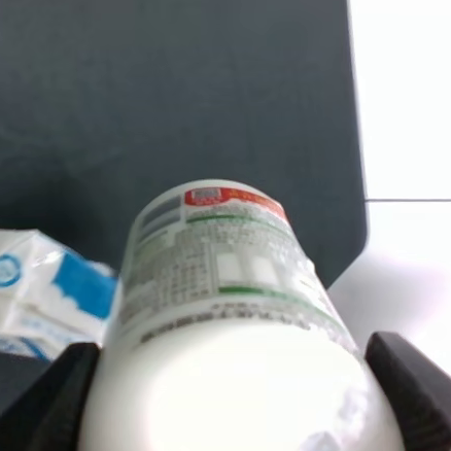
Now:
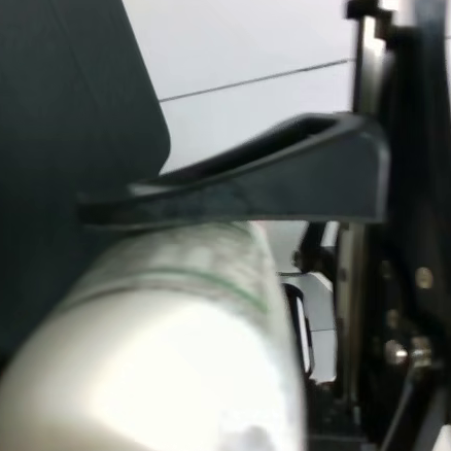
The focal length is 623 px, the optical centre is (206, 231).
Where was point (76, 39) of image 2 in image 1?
[312, 138]
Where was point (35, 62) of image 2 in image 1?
[278, 151]
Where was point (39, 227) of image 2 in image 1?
hidden
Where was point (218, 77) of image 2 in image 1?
[424, 191]
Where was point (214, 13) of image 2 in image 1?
[434, 136]
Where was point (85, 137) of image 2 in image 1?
[300, 218]
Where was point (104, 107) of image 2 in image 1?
[319, 197]
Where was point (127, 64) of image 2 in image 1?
[345, 165]
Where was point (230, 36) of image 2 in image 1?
[444, 158]
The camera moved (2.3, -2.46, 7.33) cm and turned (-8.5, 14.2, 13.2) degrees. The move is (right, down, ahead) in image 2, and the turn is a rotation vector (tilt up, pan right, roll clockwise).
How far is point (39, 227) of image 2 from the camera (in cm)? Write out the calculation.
Same point in image 1: hidden, so can't triangulate
Estimated depth ≈ 41.5 cm
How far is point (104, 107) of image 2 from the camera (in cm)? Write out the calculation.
Same point in image 1: (319, 197)
Lens distortion: small
Without the rotation = (319, 197) rotated by (8.5, -14.2, -13.2) degrees = (144, 97)
Parallax in x = 144 − 104 = 40 px
Pixels from centre = 144 − 206 = -62 px
Depth = (focal length × move right − pixels from centre × move ahead) / parallax = (623 × 2.3 − (-62) × 7.33) / 40 = (1432.9 − (-454.46)) / 40 = 1887.36 / 40 = 47.2 cm
